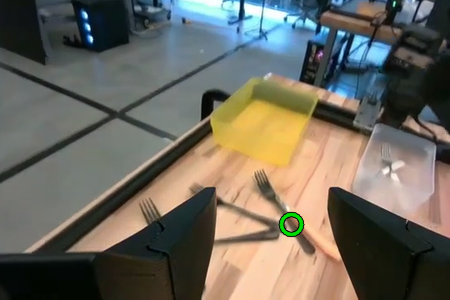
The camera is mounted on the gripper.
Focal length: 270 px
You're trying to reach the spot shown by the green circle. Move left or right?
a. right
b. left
a
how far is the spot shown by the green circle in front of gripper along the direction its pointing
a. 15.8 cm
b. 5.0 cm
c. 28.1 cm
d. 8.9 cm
c
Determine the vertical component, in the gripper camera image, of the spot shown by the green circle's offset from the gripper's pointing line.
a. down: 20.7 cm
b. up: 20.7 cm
a
